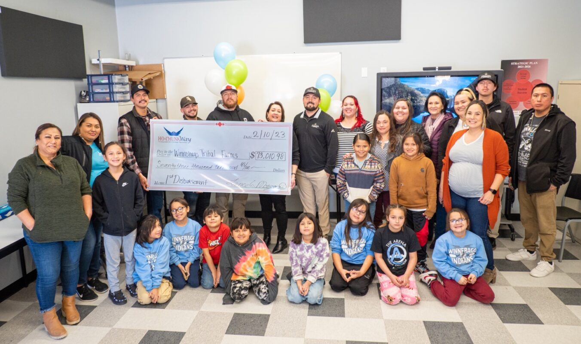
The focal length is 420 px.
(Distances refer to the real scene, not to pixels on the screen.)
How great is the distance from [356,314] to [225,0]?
370cm

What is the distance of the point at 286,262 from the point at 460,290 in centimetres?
147

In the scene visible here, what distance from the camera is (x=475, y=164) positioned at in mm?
3084

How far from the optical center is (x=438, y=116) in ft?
12.3

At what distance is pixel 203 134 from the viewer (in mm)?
3768

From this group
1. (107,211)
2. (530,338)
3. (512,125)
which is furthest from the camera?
(512,125)

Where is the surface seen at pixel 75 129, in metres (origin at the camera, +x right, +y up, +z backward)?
(-1.59, 0.32, -3.12)

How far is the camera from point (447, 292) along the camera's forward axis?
296 cm

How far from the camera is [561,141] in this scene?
3.20 metres

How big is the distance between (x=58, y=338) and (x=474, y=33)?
4.65 m

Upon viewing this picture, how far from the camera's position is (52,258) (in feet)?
8.68

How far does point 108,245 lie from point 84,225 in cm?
38

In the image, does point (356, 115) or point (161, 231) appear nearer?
point (161, 231)

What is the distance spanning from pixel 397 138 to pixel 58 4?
11.2 feet

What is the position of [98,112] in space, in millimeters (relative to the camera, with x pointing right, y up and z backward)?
(-1932, 594, -4219)

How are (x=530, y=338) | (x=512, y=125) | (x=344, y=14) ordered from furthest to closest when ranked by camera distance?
(x=344, y=14), (x=512, y=125), (x=530, y=338)

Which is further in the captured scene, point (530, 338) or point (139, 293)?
point (139, 293)

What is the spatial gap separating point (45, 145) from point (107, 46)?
2.62 meters

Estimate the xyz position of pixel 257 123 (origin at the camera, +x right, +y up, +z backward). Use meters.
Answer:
(-0.29, 0.43, -3.71)

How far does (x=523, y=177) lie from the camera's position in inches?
136

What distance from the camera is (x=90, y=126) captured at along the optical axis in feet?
10.2

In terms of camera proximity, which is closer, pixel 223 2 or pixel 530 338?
pixel 530 338

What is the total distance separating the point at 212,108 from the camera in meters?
4.98
